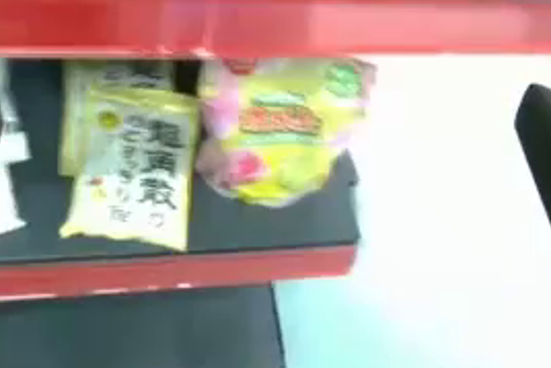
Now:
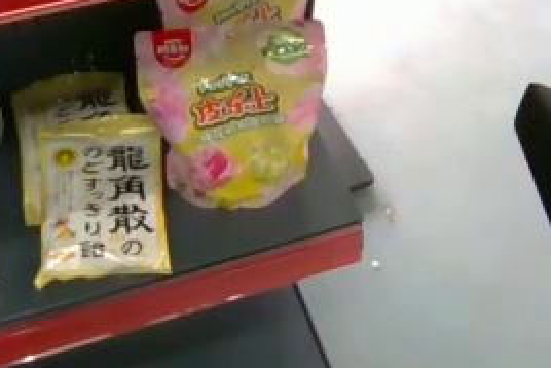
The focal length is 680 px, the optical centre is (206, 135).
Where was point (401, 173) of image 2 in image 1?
[385, 182]
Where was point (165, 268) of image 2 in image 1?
[181, 245]
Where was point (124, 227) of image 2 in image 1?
[151, 199]
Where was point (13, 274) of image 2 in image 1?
[41, 218]
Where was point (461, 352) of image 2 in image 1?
[399, 358]
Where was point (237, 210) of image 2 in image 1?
[254, 206]
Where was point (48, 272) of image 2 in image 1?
[74, 225]
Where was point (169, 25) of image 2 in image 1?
hidden
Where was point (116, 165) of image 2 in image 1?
[153, 139]
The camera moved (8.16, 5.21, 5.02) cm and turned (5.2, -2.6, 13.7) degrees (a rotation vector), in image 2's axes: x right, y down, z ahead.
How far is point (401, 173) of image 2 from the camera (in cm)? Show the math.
Match in image 1: (385, 182)
Lens distortion: small
Corrected for the turn = (385, 182) rotated by (-5.2, 2.6, -13.7) degrees = (433, 196)
Disparity in x = 433 − 401 = 32 px
Pixels from centre = 433 − 206 = 227 px
Depth = (focal length × move right − pixels from centre × move ahead) / disparity = (680 × 8.16 − 227 × 5.02) / 32 = (5548.8 − 1139.54) / 32 = 4409.26 / 32 = 137.8 cm
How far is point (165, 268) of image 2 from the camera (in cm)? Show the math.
Match in image 1: (181, 245)
Lens distortion: small
Corrected for the turn = (181, 245) rotated by (-5.2, 2.6, -13.7) degrees = (246, 308)
Disparity in x = 246 − 165 = 81 px
Pixels from centre = 246 − 206 = 40 px
Depth = (focal length × move right − pixels from centre × move ahead) / disparity = (680 × 8.16 − 40 × 5.02) / 81 = (5548.8 − 200.8) / 81 = 5348 / 81 = 66.0 cm
